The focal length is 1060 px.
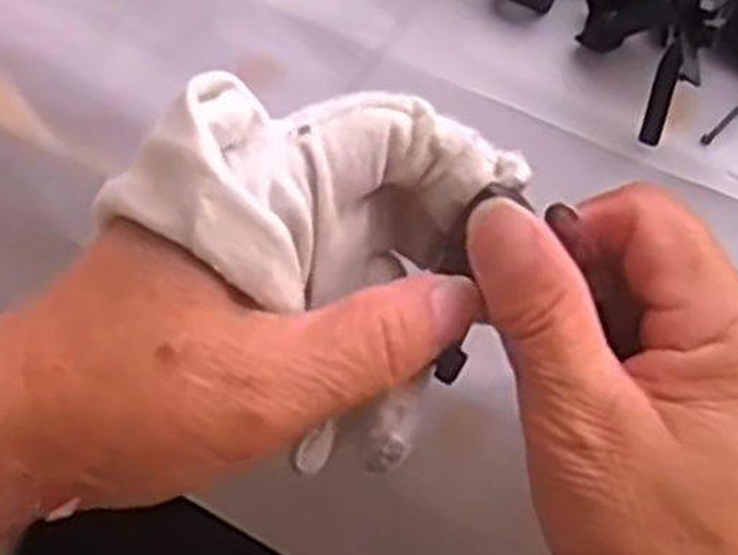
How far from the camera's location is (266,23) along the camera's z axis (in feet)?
1.221

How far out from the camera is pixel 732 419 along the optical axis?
218 millimetres

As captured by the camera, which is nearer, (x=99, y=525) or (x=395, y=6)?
(x=395, y=6)

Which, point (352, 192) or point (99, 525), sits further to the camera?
point (99, 525)

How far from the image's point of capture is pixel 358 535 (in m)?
0.331

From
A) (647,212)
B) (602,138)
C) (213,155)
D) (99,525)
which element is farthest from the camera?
(99,525)

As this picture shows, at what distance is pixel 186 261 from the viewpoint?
0.218 m

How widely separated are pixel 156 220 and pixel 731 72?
0.218m

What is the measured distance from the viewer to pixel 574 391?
22.3 centimetres

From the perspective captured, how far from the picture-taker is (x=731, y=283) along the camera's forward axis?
8.96 inches

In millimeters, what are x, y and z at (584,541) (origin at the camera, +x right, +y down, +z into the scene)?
(45, 55, 222)

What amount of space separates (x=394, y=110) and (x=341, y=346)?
0.056 metres

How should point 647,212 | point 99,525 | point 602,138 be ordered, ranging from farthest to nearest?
1. point 99,525
2. point 602,138
3. point 647,212

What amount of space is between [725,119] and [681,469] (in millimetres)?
165

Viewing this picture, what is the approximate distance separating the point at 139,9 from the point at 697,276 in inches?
9.09

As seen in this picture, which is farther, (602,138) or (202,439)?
(602,138)

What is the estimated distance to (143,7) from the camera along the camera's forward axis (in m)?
0.375

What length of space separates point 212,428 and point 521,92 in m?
0.189

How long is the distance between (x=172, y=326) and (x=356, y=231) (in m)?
0.055

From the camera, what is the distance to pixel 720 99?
1.133 ft

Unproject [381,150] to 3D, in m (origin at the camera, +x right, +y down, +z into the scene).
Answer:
(0.003, -0.029, 0.239)

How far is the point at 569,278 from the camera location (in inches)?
8.99

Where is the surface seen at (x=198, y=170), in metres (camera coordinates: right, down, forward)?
(-0.034, -0.021, 0.211)
